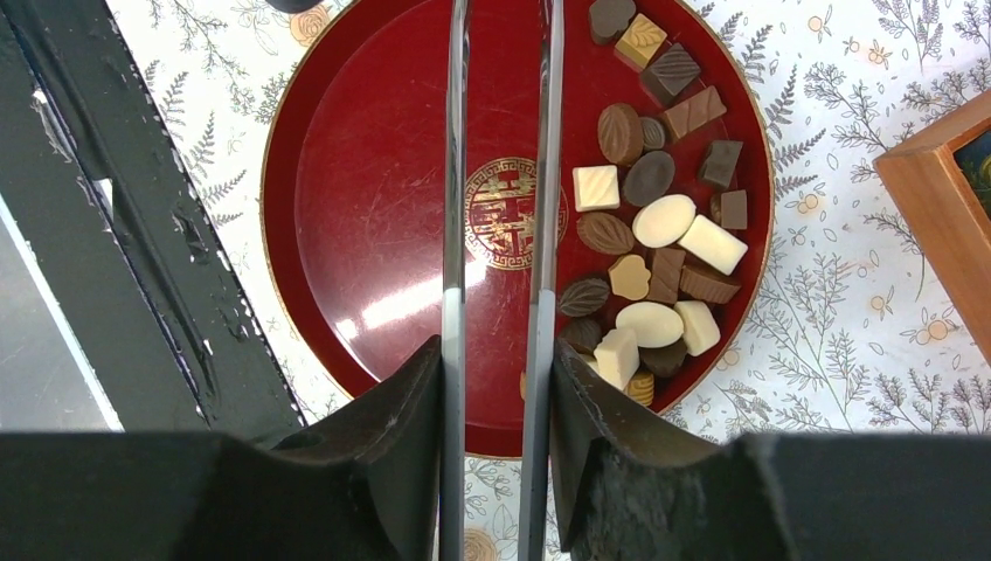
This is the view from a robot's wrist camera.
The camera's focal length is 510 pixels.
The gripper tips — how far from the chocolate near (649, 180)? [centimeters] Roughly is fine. 19cm.
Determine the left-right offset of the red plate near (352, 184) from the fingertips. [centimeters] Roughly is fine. Left 9cm.
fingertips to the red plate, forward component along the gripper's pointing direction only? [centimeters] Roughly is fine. 17cm.
